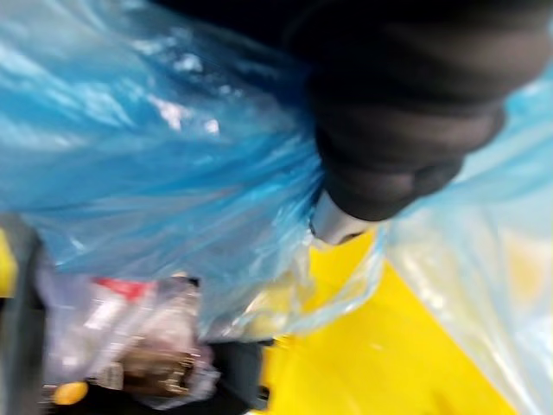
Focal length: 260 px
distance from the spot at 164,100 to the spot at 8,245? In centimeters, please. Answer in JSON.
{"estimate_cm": 13.6}

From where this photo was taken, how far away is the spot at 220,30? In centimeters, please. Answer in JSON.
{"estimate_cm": 7.2}

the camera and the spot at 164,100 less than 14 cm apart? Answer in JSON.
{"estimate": true}

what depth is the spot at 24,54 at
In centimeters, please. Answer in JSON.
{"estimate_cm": 6.8}

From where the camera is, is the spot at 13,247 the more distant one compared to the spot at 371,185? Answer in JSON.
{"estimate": true}

